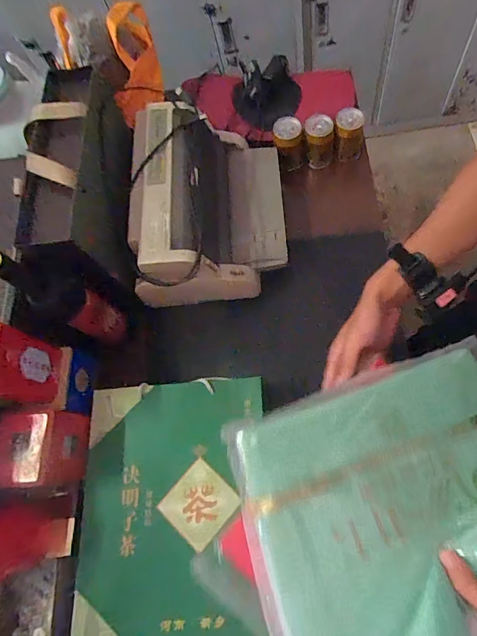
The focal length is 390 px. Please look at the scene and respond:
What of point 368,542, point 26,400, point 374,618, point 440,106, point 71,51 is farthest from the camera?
point 440,106

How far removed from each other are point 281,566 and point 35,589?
0.482m

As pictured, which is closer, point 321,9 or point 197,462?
point 197,462

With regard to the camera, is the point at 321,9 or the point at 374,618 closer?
the point at 374,618

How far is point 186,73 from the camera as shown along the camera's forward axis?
6.855ft

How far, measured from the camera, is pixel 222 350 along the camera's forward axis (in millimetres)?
730

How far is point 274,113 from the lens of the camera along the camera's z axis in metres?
0.857

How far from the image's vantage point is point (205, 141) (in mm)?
771

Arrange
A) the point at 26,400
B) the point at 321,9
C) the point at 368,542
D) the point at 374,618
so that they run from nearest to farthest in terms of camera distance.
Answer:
the point at 374,618 → the point at 368,542 → the point at 26,400 → the point at 321,9

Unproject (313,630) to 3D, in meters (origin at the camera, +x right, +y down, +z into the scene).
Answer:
(0.065, 0.261, 0.315)

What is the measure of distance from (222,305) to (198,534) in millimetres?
389

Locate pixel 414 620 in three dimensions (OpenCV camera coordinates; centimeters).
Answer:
(15.4, 26.2, 31.4)

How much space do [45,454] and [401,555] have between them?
0.461 m

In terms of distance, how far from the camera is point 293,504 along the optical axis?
0.363 m

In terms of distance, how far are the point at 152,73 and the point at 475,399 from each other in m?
0.833

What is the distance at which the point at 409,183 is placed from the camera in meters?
1.626

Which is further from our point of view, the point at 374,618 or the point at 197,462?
the point at 197,462

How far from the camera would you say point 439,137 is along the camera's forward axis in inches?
60.75

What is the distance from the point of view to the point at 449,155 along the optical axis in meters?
1.555

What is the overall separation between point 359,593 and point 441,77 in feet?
5.486

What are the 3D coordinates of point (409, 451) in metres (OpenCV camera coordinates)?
(0.173, 0.135, 0.366)

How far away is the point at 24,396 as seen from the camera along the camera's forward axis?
59.5 cm

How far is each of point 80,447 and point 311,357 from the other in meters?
0.405
